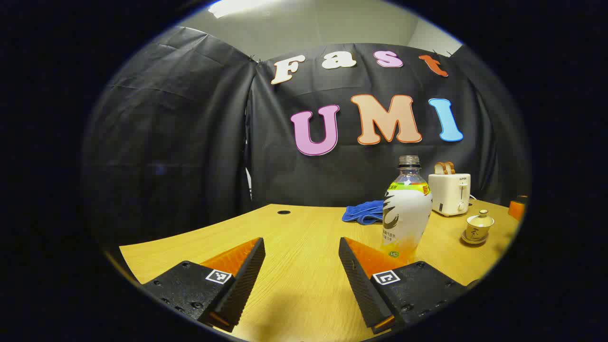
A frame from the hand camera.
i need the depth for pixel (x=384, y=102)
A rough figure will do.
approx. 0.69 metres
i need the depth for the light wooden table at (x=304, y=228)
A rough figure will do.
approx. 0.45 metres
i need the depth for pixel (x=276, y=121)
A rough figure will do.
approx. 0.92 metres
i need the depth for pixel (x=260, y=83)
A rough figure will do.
approx. 0.95 metres
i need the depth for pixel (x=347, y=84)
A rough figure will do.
approx. 0.76 metres
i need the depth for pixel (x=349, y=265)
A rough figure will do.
approx. 0.10 metres
